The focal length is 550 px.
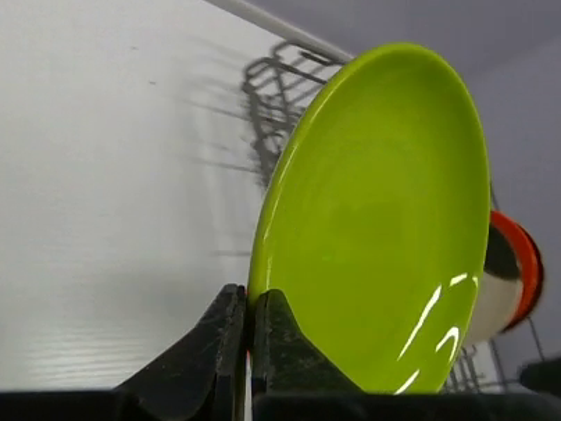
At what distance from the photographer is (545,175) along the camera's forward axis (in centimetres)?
83.0

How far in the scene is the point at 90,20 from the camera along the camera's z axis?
0.443 m

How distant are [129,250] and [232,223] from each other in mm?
114

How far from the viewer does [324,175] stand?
0.595 ft

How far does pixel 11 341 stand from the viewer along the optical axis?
12.38 inches

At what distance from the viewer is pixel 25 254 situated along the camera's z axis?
0.339 metres

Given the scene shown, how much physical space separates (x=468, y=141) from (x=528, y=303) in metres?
0.455

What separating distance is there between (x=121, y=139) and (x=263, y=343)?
0.357 meters

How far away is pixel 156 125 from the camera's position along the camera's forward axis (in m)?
0.457

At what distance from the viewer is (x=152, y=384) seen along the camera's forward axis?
0.080m

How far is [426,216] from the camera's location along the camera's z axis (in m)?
0.225

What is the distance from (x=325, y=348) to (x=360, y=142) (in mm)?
73

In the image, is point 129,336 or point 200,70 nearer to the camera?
point 129,336

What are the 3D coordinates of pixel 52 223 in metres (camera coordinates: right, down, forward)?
(-0.152, 0.008, 0.358)

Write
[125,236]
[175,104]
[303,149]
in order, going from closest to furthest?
[303,149] < [125,236] < [175,104]

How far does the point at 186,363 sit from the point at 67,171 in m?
0.324

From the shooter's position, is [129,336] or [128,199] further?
[128,199]

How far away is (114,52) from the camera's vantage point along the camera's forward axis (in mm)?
451

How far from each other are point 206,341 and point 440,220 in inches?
6.11

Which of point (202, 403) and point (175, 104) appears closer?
point (202, 403)

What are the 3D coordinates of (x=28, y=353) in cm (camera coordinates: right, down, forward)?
(-15.1, 8.6, 31.9)

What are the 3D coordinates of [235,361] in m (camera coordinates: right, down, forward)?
(-0.008, 0.026, 0.092)

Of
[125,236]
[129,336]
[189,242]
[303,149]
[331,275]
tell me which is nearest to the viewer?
[303,149]
